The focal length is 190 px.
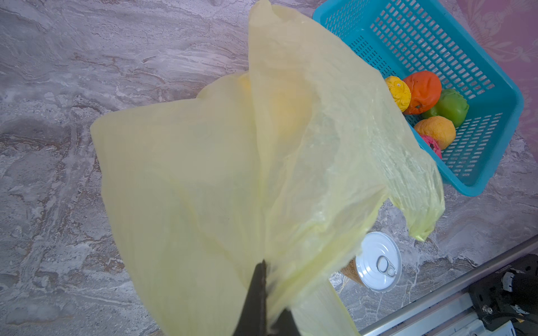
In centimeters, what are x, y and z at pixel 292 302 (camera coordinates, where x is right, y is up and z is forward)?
(0.9, -4.7, 6.9)

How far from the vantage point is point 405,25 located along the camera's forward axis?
0.394 m

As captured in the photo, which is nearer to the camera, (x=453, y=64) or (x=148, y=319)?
(x=148, y=319)

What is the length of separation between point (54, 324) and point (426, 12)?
73.8 centimetres

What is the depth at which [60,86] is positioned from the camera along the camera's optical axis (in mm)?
285

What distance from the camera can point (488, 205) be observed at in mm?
409

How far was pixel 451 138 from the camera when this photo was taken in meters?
0.348

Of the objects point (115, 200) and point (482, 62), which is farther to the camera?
point (482, 62)

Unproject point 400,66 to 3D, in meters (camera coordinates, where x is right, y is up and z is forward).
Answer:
(0.308, 0.211, 0.435)

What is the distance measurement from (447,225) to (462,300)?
124mm

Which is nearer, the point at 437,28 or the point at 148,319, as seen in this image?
the point at 148,319

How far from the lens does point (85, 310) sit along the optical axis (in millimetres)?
236

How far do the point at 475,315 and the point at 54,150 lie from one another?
0.743m

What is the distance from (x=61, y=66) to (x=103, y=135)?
0.130 metres

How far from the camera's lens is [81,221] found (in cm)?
25.5

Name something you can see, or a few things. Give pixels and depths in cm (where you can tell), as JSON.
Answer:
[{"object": "orange fruit", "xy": [423, 91], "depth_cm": 35.4}, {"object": "green fruit", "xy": [450, 106], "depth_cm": 36.8}, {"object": "pink-red fruit", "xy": [431, 145]}, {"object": "lemon", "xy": [398, 92], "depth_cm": 33.6}, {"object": "turquoise basket", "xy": [495, 72]}]

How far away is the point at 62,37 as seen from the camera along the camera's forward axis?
0.301 metres

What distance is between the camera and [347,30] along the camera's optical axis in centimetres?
39.8
